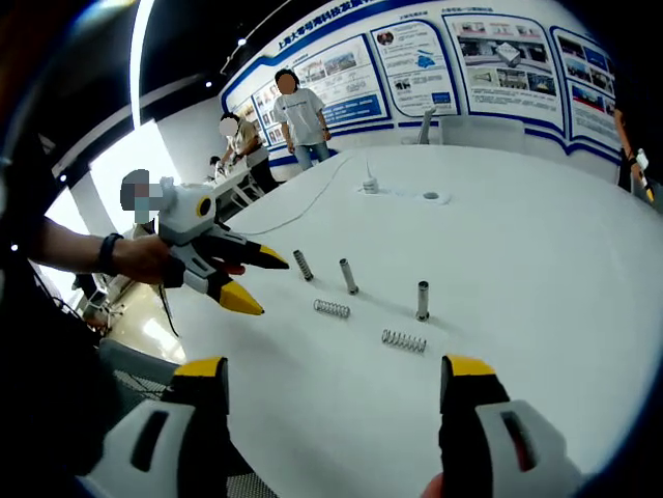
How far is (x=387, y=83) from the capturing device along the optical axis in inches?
64.37

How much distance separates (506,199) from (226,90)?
5104 millimetres

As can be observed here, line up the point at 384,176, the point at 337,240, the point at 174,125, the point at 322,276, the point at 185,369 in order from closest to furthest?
the point at 185,369 < the point at 322,276 < the point at 337,240 < the point at 384,176 < the point at 174,125

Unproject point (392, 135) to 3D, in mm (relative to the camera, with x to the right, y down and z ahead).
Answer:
(614, -1323, 2053)

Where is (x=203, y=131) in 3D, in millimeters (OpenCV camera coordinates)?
(-2890, -2757, 3544)

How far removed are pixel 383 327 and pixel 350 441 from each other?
5.59 inches

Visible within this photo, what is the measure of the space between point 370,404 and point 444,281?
0.190m

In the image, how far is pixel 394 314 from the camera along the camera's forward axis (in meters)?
0.263

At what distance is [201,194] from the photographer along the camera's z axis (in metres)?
0.207

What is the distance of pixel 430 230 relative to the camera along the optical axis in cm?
37.5

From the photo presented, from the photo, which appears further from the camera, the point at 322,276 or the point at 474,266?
the point at 322,276

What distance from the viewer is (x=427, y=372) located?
19.1cm

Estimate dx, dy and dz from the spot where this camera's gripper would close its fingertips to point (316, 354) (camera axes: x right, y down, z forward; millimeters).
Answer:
(-27, 57, 123)

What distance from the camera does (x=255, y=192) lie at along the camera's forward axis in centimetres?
231.9

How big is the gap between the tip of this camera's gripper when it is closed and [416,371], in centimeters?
12.3

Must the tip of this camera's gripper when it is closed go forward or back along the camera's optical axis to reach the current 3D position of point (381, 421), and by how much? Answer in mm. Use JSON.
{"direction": "forward", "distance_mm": 39}

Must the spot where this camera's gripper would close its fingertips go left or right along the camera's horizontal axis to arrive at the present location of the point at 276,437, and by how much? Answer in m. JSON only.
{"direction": "left", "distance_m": 0.068}

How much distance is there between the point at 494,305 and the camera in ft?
0.717

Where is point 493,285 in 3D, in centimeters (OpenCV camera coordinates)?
(21.6, 3.9, 24.0)

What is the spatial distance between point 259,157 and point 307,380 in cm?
254.1

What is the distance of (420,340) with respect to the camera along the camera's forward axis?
217 mm

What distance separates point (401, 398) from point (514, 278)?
0.227 m

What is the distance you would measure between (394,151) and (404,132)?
1.408 m

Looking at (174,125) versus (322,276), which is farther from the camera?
(174,125)

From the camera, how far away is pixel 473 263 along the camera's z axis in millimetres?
283

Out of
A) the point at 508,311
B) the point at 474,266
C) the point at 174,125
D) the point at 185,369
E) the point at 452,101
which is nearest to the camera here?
the point at 185,369

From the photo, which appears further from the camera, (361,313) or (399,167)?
(399,167)
